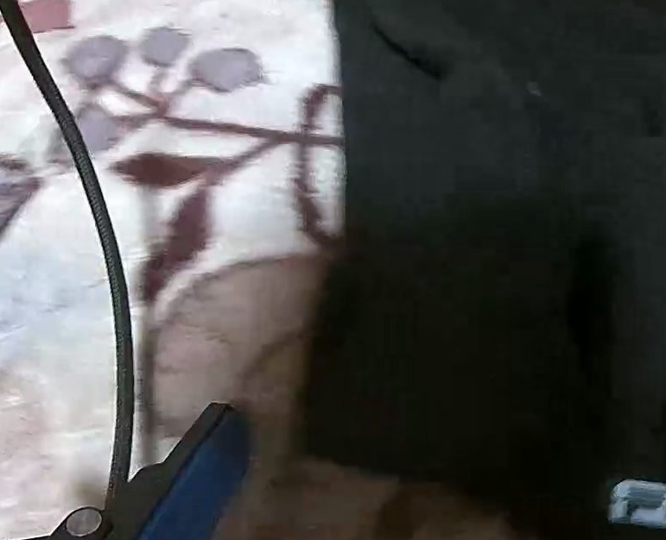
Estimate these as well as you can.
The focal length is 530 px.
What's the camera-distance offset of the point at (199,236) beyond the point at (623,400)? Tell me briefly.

3.2 centimeters behind.

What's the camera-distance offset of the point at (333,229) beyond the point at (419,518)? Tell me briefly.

3.7 centimeters behind.

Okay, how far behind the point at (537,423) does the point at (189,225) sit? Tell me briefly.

About 3.2 centimeters further away.

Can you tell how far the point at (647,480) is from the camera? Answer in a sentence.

The point at (647,480) sits about 10.3 centimeters away.

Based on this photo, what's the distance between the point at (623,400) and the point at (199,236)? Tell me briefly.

Best guess: 11.7 centimeters.

